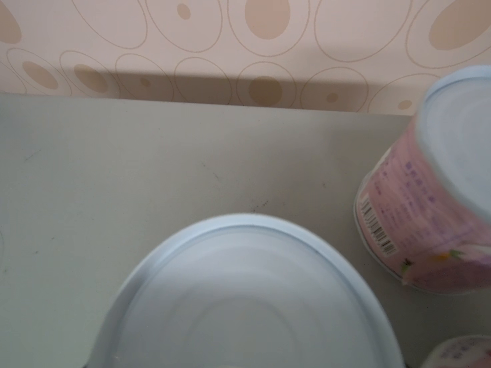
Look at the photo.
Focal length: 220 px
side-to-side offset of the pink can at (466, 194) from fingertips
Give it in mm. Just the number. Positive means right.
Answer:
68
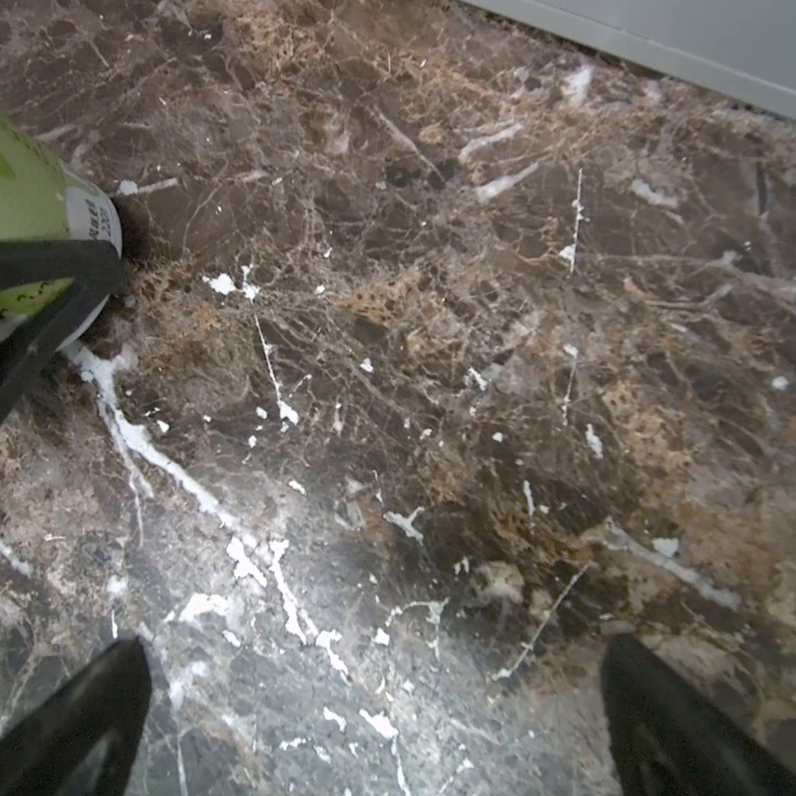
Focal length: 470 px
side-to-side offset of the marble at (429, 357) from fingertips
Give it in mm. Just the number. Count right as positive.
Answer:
22
